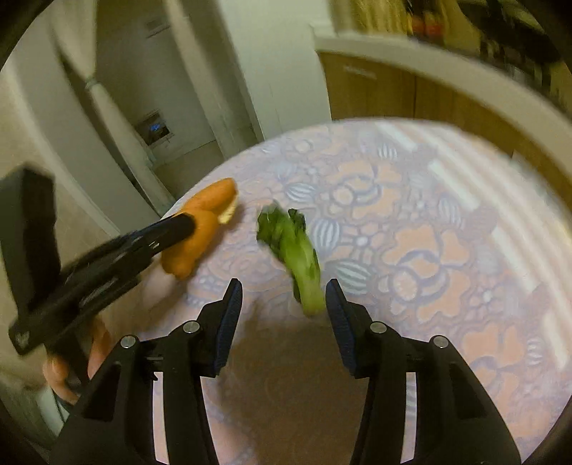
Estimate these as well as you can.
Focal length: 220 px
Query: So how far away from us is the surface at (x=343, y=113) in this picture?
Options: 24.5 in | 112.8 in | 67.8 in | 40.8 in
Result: 24.5 in
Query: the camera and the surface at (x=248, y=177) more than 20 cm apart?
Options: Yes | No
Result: Yes
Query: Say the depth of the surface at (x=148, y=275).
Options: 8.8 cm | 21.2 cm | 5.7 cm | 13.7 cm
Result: 21.2 cm
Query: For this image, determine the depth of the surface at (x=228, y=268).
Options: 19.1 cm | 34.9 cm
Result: 19.1 cm
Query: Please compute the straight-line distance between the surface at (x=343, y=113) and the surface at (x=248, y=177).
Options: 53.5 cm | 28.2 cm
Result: 53.5 cm
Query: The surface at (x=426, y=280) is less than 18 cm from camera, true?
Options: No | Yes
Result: Yes
